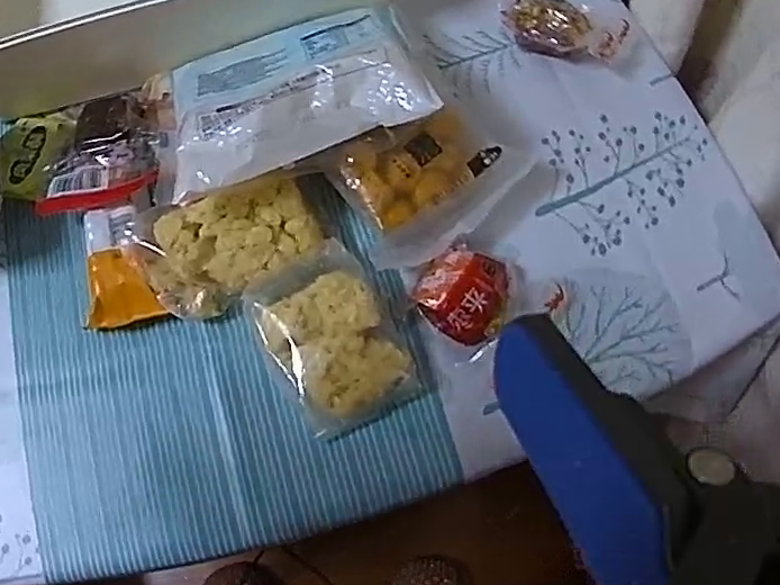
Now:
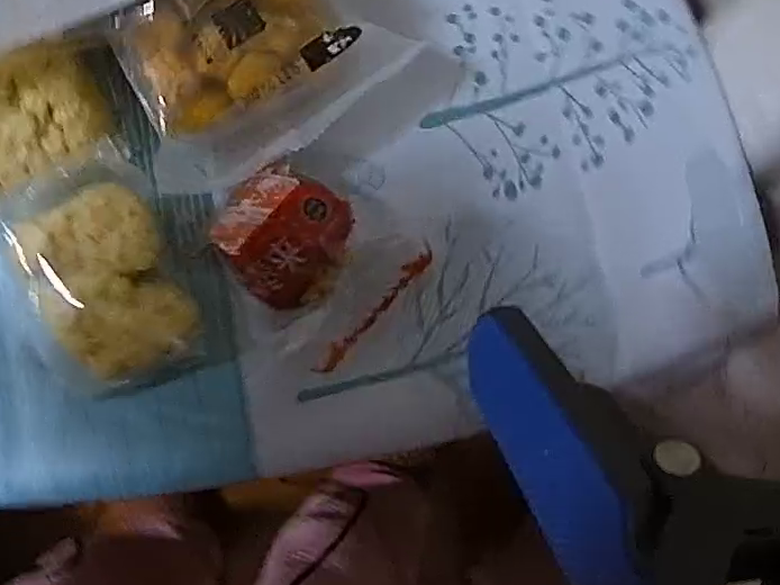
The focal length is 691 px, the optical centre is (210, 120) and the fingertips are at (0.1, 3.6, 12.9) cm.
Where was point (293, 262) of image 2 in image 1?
[481, 304]
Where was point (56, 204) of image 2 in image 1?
[299, 288]
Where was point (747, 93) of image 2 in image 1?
[746, 161]
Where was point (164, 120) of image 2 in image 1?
[378, 221]
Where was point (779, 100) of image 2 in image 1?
[768, 159]
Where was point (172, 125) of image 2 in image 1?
[382, 224]
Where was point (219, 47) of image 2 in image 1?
[413, 166]
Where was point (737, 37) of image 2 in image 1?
[733, 123]
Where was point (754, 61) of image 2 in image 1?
[747, 137]
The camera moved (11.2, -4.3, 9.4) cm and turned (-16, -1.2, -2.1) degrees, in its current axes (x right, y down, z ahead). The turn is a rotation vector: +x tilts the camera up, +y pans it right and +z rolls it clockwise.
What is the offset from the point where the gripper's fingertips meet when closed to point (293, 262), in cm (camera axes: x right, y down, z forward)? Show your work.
In image 1: (481, 304)
Lens distortion: too large to triangulate
Depth by eye ≈ 23.9 cm
Right of the camera = (x − centre x) × depth ÷ focal length = (293 − 210) × 23.9 ÷ 691 = 2.9 cm
Down from the camera = (y − centre y) × depth ÷ focal length = (262 − 120) × 23.9 ÷ 691 = 4.9 cm
Offset = (right, down, depth) − fingertips = (2.9, 4.9, 23.9) − (0.1, 3.6, 12.9) = (2.8, 1.3, 11.0) cm
Between the fingers? no
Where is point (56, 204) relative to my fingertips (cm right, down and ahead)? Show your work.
In image 1: (299, 288)
Lens distortion: small
Without the rotation = (299, 288) rotated by (16, 1.2, 2.1) degrees = (309, 95)
Parallax in x = 309 − 56 = 253 px
Pixels from centre = 309 − 210 = 99 px
Depth = (focal length × move right − pixels from centre × move ahead) ÷ parallax = (691 × 11.2 − 99 × 9.4) ÷ 253 = (7739.2 − 930.6) ÷ 253 = 6808.6 ÷ 253 = 26.9 cm
Right of the camera = (x − centre x) × depth ÷ focal length = (56 − 210) × 26.9 ÷ 691 = -6.0 cm
Down from the camera = (y − centre y) × depth ÷ focal length = (204 − 120) × 26.9 ÷ 691 = 3.3 cm
Offset = (right, down, depth) − fingertips = (-6.0, 3.3, 26.9) − (0.1, 3.6, 12.9) = (-6.1, -0.3, 14.0) cm
Between the fingers? no
